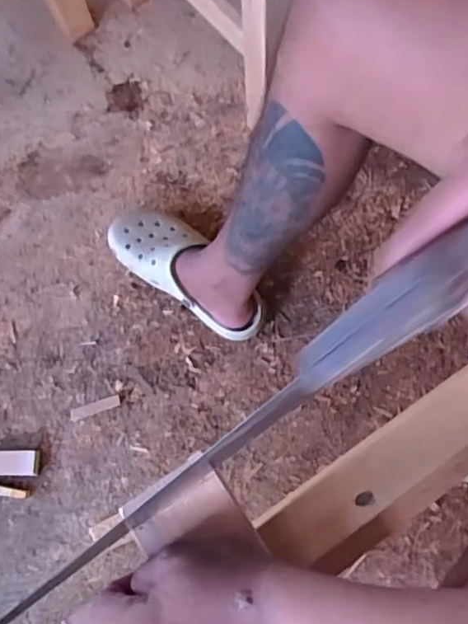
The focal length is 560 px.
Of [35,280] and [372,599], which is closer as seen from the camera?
[372,599]

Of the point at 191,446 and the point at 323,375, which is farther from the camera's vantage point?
the point at 191,446

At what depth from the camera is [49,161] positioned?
3.302ft

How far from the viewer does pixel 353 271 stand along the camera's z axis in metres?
0.911

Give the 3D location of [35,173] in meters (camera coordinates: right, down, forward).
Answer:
(-0.332, -0.231, 0.999)

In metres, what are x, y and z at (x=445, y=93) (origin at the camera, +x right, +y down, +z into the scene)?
(0.164, -0.168, 0.435)

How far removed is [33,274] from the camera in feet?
3.151

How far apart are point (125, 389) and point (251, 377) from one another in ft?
0.644

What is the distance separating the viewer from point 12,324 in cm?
92.0

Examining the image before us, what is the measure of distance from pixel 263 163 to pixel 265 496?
0.488 metres

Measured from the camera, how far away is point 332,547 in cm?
42.0

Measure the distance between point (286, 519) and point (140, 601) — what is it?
4.97 inches

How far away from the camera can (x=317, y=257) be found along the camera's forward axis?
91.8 centimetres

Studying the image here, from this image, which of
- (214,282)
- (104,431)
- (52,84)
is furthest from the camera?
(52,84)

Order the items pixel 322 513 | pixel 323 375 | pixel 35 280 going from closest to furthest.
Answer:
pixel 323 375, pixel 322 513, pixel 35 280

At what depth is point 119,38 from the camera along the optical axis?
41.36 inches

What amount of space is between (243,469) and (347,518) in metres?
0.424

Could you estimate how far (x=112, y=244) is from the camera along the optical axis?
0.890 metres

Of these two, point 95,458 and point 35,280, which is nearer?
point 95,458

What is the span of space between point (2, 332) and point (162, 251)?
29.0cm

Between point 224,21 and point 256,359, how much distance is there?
1.611ft

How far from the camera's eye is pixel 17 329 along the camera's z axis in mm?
916

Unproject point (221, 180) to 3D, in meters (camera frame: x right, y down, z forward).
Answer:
(-0.019, -0.218, 0.963)
